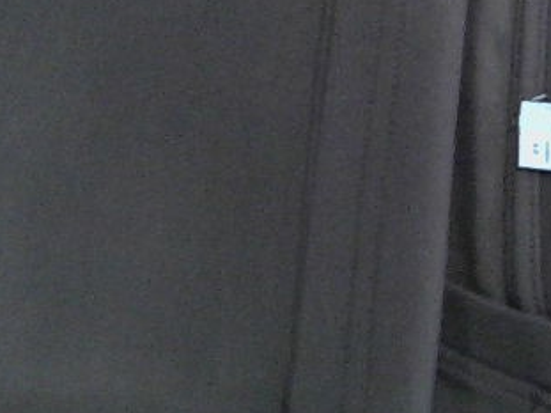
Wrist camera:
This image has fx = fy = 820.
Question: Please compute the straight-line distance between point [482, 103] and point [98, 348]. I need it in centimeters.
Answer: 12.6 centimeters

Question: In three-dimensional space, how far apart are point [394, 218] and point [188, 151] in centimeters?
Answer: 6.1 centimeters

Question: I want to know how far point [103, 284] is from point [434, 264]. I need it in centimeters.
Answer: 9.2 centimeters

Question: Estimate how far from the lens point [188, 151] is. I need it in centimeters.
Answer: 23.7 centimeters

